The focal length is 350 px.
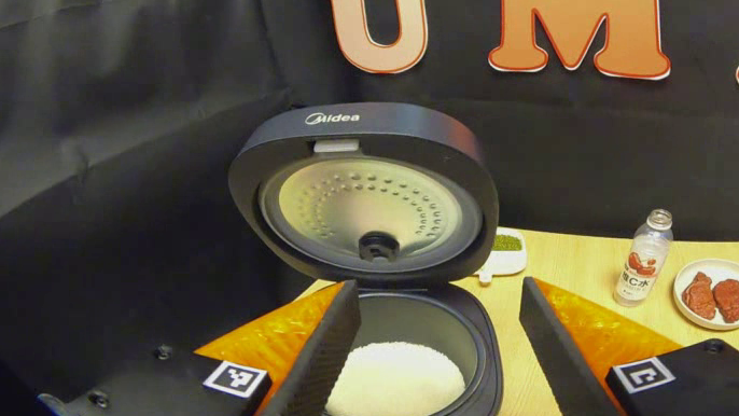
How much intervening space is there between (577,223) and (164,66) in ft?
3.490

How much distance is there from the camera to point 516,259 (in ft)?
2.044

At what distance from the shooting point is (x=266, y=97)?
0.958 m

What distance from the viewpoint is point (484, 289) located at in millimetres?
587

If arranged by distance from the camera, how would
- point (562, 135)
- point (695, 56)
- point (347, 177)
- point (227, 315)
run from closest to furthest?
point (347, 177) → point (695, 56) → point (562, 135) → point (227, 315)

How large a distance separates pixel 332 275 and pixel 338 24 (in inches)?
29.61

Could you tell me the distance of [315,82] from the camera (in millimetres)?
981

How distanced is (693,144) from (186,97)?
1.131m

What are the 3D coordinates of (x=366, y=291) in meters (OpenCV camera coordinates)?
(-0.006, 0.118, 0.417)

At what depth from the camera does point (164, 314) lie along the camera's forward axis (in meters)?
0.771

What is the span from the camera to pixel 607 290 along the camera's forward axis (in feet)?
1.593

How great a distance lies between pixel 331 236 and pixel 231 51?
2.518 feet

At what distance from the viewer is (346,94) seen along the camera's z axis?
97.2cm

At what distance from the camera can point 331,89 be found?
984 mm

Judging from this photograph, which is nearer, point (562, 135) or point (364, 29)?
point (562, 135)

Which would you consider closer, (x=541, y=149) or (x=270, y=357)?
(x=270, y=357)

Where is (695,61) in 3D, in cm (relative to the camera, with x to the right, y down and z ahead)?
(56.7, -26.4, 34.5)
